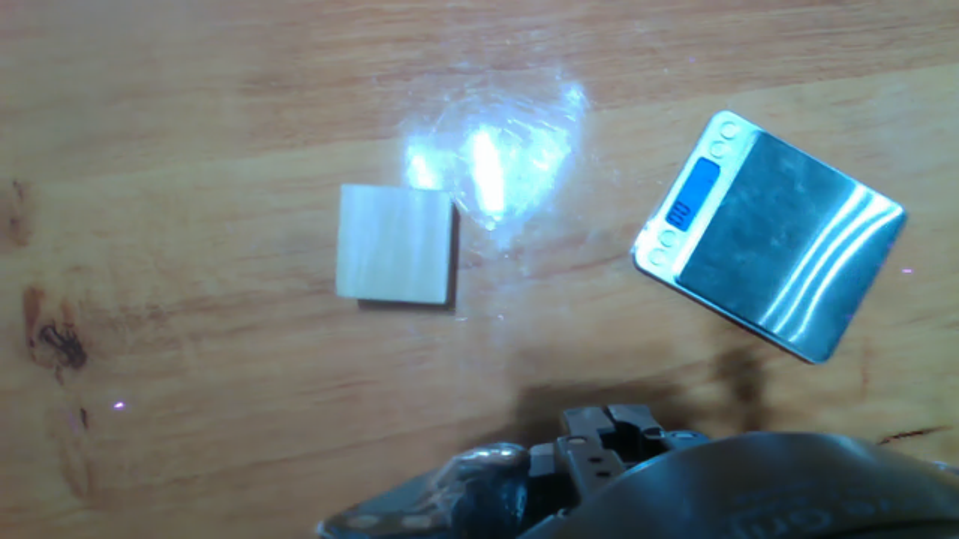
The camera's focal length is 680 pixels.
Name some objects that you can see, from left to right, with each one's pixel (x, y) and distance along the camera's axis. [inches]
wooden block: [394, 244], 14.2 in
silver digital scale: [754, 228], 15.6 in

